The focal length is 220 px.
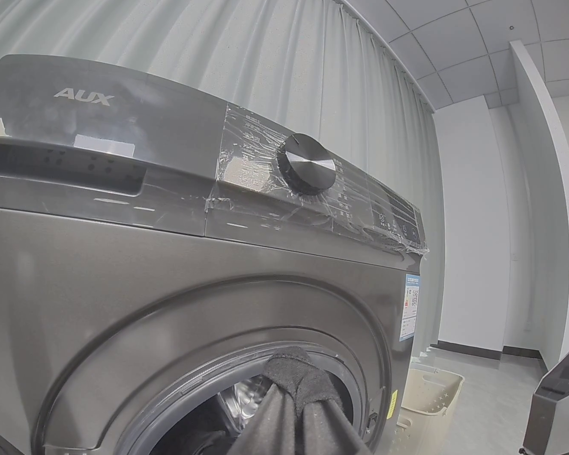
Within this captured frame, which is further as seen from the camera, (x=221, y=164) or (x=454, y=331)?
(x=454, y=331)

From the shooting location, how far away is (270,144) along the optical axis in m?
0.203

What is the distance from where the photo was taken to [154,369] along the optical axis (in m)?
0.131

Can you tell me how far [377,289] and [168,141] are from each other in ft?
0.923

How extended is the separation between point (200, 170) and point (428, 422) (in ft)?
2.478

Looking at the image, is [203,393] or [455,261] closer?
[203,393]

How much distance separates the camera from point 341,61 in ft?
4.392

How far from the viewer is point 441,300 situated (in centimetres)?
202.7

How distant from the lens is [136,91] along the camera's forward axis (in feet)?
0.460

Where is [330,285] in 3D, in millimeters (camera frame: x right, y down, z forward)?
(48, 61, 227)

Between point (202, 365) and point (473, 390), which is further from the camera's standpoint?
point (473, 390)

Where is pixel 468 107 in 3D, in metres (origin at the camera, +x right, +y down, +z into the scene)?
(2.333, -1.648, 2.192)

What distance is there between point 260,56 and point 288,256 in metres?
1.137

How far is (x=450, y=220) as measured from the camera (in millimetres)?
2186

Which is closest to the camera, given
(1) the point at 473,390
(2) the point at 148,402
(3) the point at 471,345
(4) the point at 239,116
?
(2) the point at 148,402

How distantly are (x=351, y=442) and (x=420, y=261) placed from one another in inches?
15.65

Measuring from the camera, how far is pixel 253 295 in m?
0.185

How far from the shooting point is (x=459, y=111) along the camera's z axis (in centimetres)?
230.1

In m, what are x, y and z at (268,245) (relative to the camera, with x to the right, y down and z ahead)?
(-0.014, 0.015, 0.187)

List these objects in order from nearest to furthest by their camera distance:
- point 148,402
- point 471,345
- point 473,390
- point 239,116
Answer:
point 148,402
point 239,116
point 473,390
point 471,345

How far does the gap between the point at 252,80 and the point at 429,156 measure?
2.116 m

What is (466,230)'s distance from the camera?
2.015 meters

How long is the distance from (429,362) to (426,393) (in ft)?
4.044
